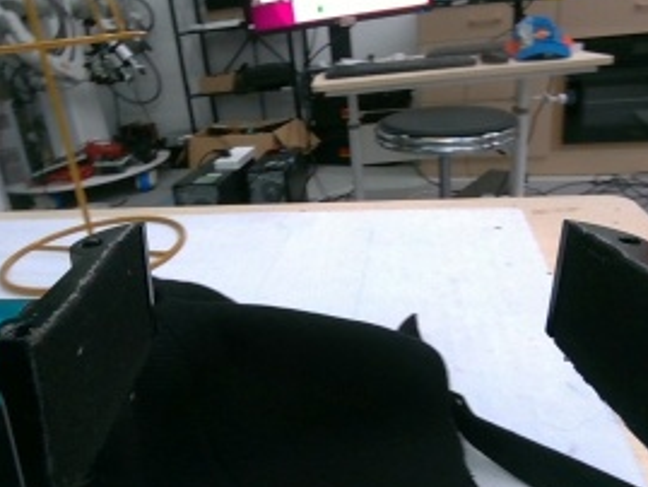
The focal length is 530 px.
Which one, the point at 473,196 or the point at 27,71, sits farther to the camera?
the point at 27,71

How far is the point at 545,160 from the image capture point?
2547 millimetres

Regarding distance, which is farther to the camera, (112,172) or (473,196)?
(112,172)

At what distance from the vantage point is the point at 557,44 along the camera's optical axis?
1.477 m

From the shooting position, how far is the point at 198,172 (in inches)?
70.33

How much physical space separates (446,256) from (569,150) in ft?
7.883

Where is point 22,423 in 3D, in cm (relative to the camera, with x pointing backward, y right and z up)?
(-6.1, -3.6, -2.2)

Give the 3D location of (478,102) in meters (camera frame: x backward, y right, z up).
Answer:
(-2.464, 0.716, 0.659)

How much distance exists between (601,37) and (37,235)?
2.461 m

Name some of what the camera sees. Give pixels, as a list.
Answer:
- cap [292,425]
- wire stand [59,124]

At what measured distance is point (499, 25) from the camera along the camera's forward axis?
2.332 metres

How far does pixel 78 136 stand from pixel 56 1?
0.726 meters

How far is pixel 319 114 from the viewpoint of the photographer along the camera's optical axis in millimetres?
2899

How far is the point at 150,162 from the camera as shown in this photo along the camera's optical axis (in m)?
3.018

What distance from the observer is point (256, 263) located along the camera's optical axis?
41.1cm

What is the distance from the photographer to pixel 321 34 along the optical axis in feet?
10.346

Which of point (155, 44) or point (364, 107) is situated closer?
point (364, 107)

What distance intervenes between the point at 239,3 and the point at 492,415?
3271mm
